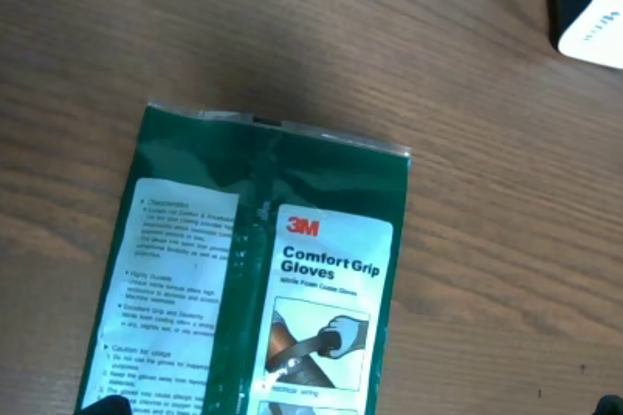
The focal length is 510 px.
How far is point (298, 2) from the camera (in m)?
0.303
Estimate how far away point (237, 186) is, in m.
0.245
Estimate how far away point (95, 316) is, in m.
0.229
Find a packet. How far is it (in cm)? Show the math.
Pixel: (240, 330)
Opposite edges: (98, 307), (382, 344)
Apparent span = sqrt((382 - 98)**2 + (344 - 307)**2) = 286 px
Real span ~ 13.3 cm
Depth = focal length * real span / apparent span = 510 * 13.3 / 286 = 23.7 cm
